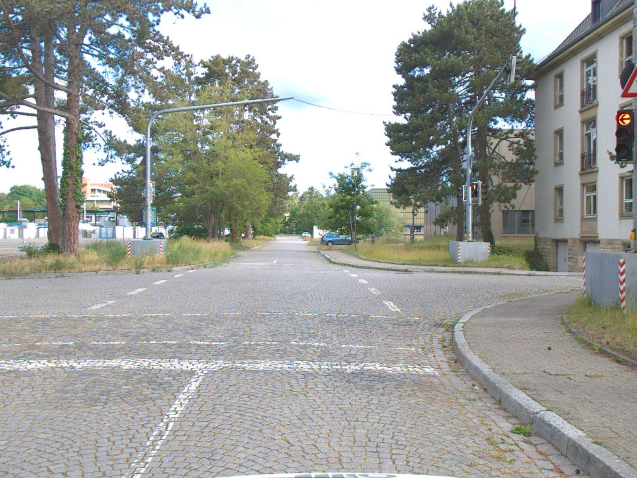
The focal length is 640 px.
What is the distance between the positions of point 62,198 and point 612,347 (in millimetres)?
24322

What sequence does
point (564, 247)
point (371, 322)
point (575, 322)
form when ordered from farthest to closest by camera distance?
point (564, 247) → point (371, 322) → point (575, 322)

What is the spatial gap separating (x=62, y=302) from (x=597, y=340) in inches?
428

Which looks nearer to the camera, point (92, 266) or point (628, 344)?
point (628, 344)

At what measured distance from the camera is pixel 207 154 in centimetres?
5833

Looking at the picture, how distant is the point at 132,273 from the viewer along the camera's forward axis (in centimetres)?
2413

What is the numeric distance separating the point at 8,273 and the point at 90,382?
55.4 ft

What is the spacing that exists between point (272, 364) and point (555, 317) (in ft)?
19.0

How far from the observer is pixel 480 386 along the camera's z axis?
6949mm

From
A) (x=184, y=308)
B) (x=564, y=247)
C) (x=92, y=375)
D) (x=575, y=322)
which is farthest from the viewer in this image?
(x=564, y=247)

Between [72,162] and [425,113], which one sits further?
[425,113]

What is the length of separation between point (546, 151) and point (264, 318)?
36.7 metres

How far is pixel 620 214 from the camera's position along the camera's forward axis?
1321 inches

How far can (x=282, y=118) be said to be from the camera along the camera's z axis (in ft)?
237

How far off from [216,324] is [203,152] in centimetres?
4985

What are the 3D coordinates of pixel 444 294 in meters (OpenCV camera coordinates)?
(3.17, 1.31, 16.13)

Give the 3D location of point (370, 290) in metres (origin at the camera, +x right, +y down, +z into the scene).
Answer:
(1.34, 1.26, 16.51)

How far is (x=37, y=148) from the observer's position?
27322 millimetres

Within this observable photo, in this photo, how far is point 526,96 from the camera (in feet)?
157

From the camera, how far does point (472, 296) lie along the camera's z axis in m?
15.7

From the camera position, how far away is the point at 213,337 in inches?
368

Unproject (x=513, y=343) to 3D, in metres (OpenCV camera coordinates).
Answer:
(2.62, 1.35, 8.69)

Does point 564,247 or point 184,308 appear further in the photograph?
point 564,247
